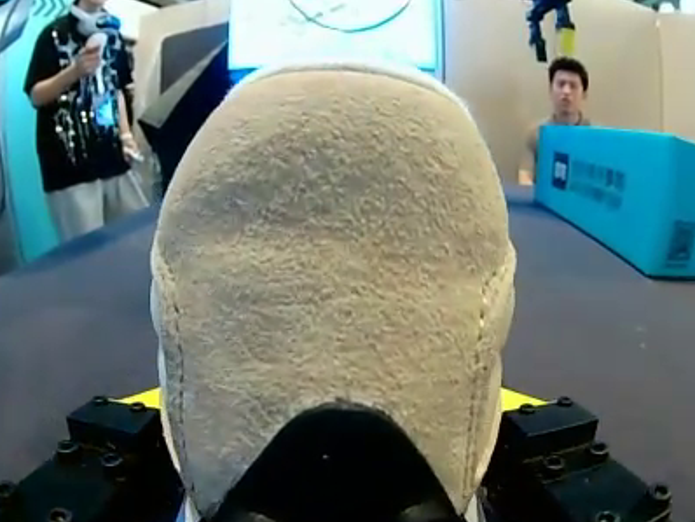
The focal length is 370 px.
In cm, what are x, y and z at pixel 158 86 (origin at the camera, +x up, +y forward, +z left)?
(127.7, 222.0, 138.6)

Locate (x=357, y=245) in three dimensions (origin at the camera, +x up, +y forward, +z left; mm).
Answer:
(3, 60, -2)

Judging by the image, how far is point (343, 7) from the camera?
1.496m

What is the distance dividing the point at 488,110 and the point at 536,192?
54.61 inches

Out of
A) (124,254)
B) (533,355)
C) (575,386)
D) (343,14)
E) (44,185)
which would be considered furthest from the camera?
(343,14)

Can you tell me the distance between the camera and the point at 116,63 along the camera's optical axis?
3.387 feet

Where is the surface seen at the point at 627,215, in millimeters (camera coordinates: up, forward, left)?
(46, 316, -309)

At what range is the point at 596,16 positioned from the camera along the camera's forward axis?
4.541 ft

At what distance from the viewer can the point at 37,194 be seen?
1.605 metres

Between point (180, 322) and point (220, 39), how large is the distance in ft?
8.451

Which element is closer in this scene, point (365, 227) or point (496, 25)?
point (365, 227)

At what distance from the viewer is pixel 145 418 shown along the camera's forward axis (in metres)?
0.074

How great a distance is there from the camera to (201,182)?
0.060 m

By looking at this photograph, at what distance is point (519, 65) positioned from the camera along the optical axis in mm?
1601

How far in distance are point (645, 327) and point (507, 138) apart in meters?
1.832

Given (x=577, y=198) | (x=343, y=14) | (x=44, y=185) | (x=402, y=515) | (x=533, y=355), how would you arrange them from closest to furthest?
(x=402, y=515)
(x=533, y=355)
(x=577, y=198)
(x=44, y=185)
(x=343, y=14)

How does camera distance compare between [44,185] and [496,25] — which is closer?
[44,185]

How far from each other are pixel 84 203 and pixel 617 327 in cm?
134.6

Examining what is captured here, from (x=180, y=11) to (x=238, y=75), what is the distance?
101.0 centimetres

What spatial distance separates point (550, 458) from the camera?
0.066 m

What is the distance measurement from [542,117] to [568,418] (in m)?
2.057

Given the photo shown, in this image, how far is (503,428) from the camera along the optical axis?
0.081 metres

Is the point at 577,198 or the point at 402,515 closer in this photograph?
the point at 402,515
